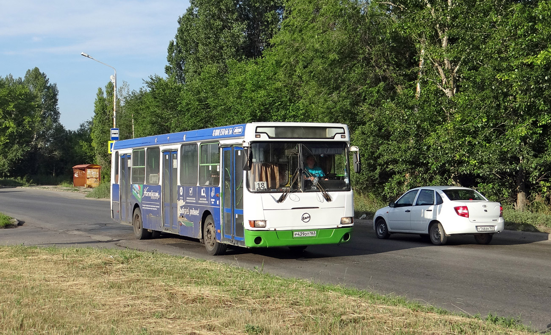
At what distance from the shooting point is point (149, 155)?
55.5 ft

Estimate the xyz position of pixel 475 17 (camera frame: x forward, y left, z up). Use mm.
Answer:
(21703, -7486, 5629)

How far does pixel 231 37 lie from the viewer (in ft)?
169

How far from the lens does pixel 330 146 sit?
1248 centimetres

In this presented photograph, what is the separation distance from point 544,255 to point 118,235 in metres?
12.3

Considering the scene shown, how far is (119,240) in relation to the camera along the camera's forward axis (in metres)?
17.1

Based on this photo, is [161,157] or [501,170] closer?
[161,157]

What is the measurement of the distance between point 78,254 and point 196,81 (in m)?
29.4

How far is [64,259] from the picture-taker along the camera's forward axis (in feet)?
36.6

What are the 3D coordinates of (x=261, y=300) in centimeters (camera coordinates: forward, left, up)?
(743, 18, -171)

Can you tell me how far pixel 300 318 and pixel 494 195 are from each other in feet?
57.9

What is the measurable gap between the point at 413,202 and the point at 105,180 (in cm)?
5503

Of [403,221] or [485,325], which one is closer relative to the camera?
[485,325]

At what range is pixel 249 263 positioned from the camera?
12.1 m

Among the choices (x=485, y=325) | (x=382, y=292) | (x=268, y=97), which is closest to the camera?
(x=485, y=325)

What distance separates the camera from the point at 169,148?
51.3ft

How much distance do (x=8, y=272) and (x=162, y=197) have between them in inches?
257

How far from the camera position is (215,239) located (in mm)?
13125

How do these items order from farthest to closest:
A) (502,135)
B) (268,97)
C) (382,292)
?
(268,97) > (502,135) > (382,292)

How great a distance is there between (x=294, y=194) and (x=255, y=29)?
45919mm

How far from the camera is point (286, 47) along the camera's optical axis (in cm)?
3394

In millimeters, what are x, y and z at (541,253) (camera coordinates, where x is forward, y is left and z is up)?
(13484, -6190, -2008)

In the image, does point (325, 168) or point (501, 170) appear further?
point (501, 170)
